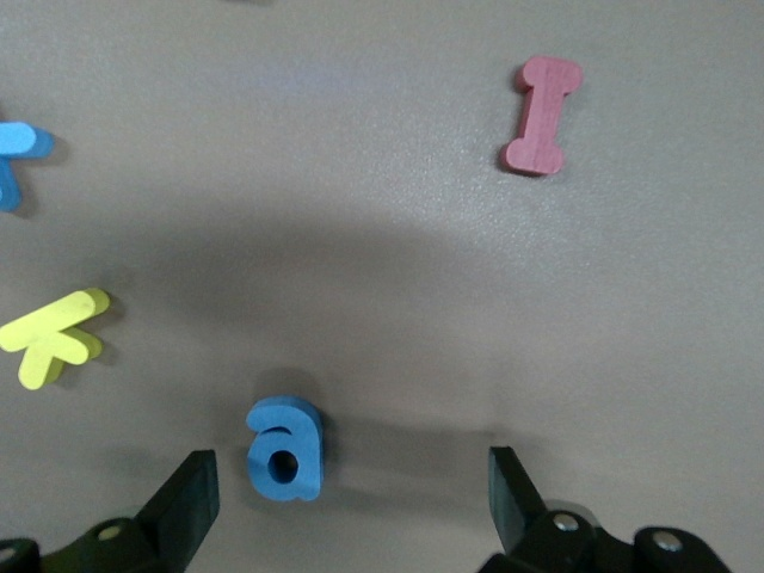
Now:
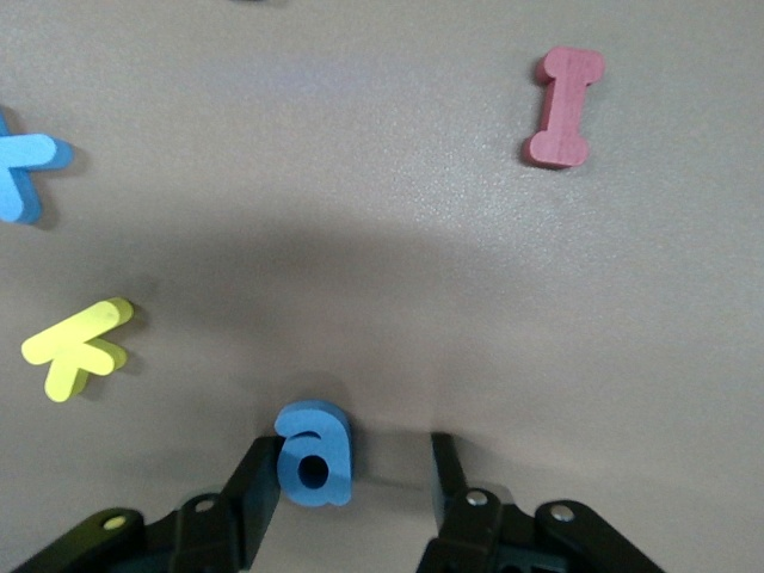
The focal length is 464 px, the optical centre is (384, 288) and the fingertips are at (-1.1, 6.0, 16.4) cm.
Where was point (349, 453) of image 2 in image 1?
[320, 449]
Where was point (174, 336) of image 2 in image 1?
[150, 327]
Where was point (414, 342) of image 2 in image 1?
[389, 341]
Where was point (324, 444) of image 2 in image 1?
[294, 440]
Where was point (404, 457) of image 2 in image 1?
[377, 453]
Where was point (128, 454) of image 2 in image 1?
[101, 443]
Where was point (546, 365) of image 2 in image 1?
[518, 369]
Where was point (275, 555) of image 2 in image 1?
[242, 549]
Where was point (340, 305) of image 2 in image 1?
[317, 301]
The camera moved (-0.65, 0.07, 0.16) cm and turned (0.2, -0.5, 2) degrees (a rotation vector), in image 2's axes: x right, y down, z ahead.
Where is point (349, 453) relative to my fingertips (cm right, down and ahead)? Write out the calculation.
Same point in image 1: (320, 449)
Lens distortion: small
With the camera's turn undone = (320, 449) rotated by (-0.2, 0.5, -2) degrees = (330, 453)
Parallax in x = 330 − 349 = -19 px
Pixels from centre = 330 − 384 = -54 px
Depth = (focal length × move right − pixels from centre × move ahead) / parallax = (464 × (-0.65) − (-54) × 0.16) / (-19) = (-301.6 − (-8.64)) / (-19) = -292.96 / (-19) = 15.4 cm
Right of the camera = (x − centre x) × depth / focal length = (349 − 384) × 15.4 / 464 = -1.2 cm
Down from the camera = (y − centre y) × depth / focal length = (453 − 288) × 15.4 / 464 = 5.5 cm
Offset = (right, down, depth) − fingertips = (-1.2, 5.5, 15.4) − (-1.1, 6.0, 16.4) = (-0.1, -0.5, -1.0) cm
Between the fingers? yes
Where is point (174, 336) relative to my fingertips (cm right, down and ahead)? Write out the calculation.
Same point in image 1: (150, 327)
Lens distortion: small
With the camera's turn undone = (150, 327) rotated by (-0.2, 0.5, -2) degrees = (157, 336)
Parallax in x = 157 − 174 = -17 px
Pixels from centre = 157 − 384 = -227 px
Depth = (focal length × move right − pixels from centre × move ahead) / parallax = (464 × (-0.65) − (-227) × 0.16) / (-17) = (-301.6 − (-36.32)) / (-17) = -265.28 / (-17) = 15.6 cm
Right of the camera = (x − centre x) × depth / focal length = (174 − 384) × 15.6 / 464 = -7.1 cm
Down from the camera = (y − centre y) × depth / focal length = (336 − 288) × 15.6 / 464 = 1.6 cm
Offset = (right, down, depth) − fingertips = (-7.1, 1.6, 15.6) − (-1.1, 6.0, 16.4) = (-6.0, -4.4, -0.8) cm
Between the fingers? no
